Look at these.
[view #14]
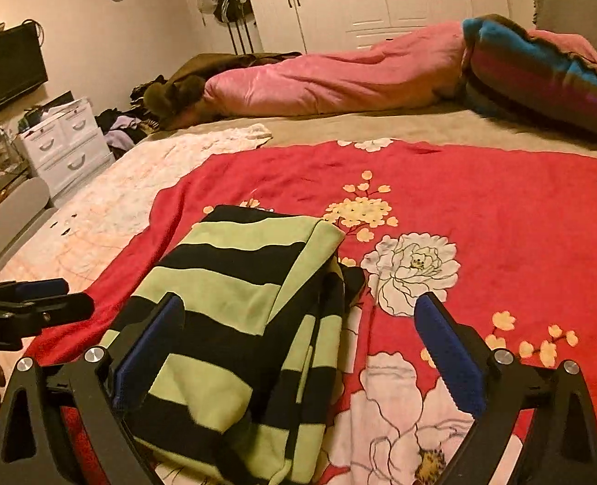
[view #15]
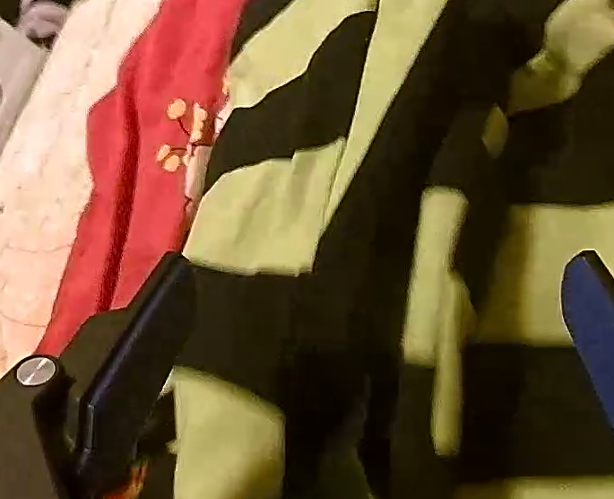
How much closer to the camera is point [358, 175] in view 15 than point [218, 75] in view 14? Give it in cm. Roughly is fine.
77 cm
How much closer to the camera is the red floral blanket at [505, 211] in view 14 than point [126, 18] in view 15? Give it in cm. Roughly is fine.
39 cm
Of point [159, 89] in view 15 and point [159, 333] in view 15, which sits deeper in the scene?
Point [159, 89] in view 15
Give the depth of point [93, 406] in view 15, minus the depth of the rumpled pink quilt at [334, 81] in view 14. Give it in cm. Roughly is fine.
-60 cm
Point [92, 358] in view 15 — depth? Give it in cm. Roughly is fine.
About 9 cm
